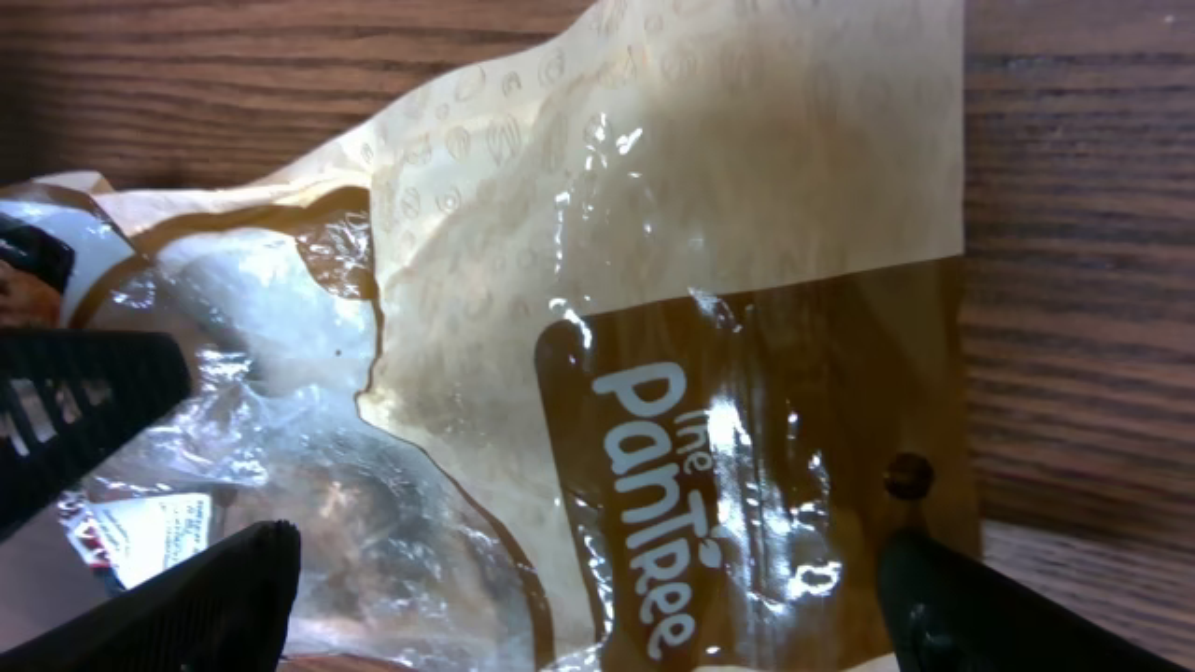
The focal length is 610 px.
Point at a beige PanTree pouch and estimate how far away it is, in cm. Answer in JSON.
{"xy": [658, 305], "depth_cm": 9.1}
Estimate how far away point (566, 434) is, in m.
0.099
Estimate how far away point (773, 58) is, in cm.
8.3
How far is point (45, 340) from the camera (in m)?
0.119
